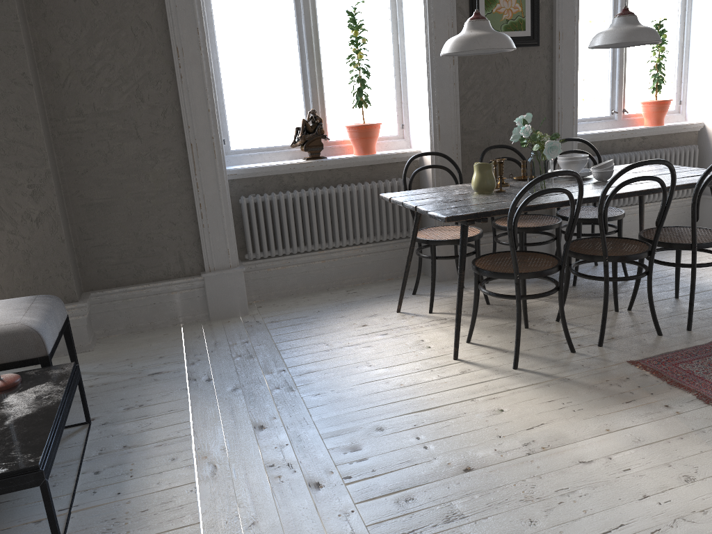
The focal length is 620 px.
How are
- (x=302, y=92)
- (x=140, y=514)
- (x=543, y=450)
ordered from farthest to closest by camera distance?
(x=302, y=92) > (x=543, y=450) > (x=140, y=514)

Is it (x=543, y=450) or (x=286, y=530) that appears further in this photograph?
(x=543, y=450)

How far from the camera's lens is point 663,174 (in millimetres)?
3605

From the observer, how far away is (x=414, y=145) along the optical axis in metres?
4.39

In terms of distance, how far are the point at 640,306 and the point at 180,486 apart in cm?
268

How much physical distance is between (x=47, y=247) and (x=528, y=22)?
329 cm

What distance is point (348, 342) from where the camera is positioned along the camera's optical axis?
335 cm

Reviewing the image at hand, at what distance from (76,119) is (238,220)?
43.5 inches

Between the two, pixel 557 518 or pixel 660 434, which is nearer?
pixel 557 518

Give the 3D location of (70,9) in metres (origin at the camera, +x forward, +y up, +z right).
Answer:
(3.28, 1.37, -1.66)

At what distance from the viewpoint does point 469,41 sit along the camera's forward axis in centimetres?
294

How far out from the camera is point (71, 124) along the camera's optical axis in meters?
3.40

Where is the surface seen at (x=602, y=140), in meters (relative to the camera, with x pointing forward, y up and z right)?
(4.82, 0.99, 1.72)

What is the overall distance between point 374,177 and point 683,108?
2843mm

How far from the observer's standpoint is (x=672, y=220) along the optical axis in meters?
5.21

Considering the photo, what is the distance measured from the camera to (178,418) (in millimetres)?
2648

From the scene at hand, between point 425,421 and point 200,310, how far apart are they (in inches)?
76.0

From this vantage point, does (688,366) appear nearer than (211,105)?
Yes

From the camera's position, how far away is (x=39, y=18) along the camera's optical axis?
324cm

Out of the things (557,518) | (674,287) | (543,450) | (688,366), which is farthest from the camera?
(674,287)

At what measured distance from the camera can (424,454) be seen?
2250mm

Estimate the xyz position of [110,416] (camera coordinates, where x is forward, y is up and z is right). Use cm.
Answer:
(271, -66, -120)

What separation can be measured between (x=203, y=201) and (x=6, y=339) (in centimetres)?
143
